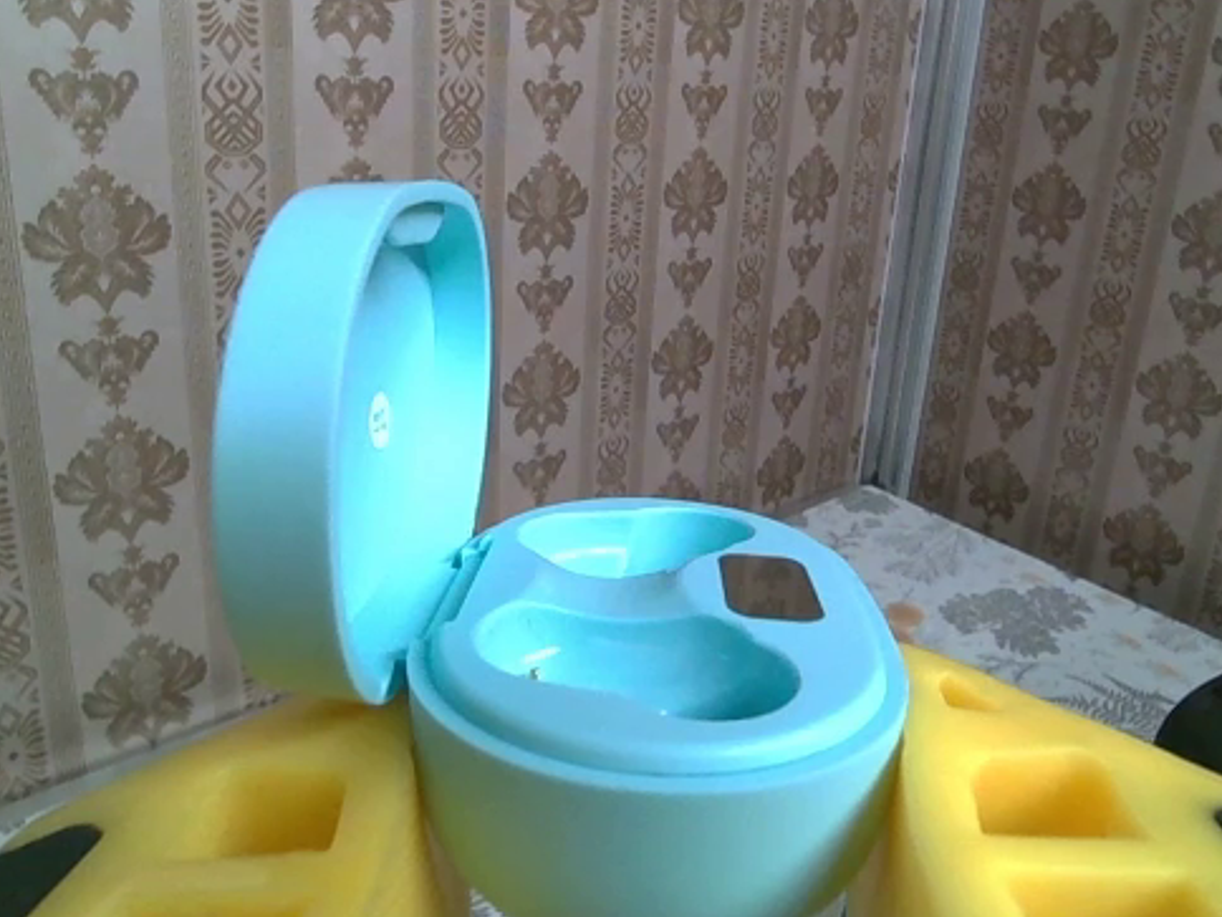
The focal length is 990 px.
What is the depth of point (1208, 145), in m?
0.760
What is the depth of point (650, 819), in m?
0.061
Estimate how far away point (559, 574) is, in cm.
8.9
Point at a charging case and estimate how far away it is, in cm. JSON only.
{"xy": [652, 635], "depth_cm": 8.0}
